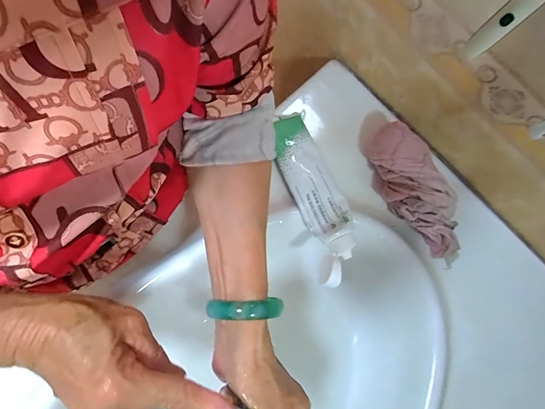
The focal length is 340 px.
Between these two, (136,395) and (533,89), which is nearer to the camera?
(136,395)

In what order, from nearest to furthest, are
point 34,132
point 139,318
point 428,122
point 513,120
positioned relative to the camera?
point 34,132 → point 139,318 → point 513,120 → point 428,122

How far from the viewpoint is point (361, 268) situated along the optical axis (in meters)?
0.42

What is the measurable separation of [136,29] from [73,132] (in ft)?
0.18

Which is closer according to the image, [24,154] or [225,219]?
[24,154]

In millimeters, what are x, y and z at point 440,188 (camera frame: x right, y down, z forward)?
(184, -17, 375)

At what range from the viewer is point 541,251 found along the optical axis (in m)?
0.43

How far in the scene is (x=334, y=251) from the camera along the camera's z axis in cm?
37.8

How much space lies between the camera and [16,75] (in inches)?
5.11

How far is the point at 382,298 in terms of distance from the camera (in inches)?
16.26

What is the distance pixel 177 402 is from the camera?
222 millimetres

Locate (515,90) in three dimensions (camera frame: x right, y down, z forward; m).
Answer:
(0.226, -0.106, 0.320)

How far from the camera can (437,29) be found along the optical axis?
32.9 cm

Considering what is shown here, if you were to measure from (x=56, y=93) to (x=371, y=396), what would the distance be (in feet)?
1.42

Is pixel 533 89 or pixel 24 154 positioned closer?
pixel 24 154

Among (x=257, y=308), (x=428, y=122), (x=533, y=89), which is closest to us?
(x=257, y=308)

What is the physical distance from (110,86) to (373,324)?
385 millimetres

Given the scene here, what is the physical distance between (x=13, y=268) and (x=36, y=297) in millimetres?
31

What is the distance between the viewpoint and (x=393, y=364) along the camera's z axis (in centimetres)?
40.1

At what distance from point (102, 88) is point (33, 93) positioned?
0.03 m

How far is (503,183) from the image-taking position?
405mm

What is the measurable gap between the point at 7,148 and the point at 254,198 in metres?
0.17

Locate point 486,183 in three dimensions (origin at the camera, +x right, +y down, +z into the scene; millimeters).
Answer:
(265, -26, 423)
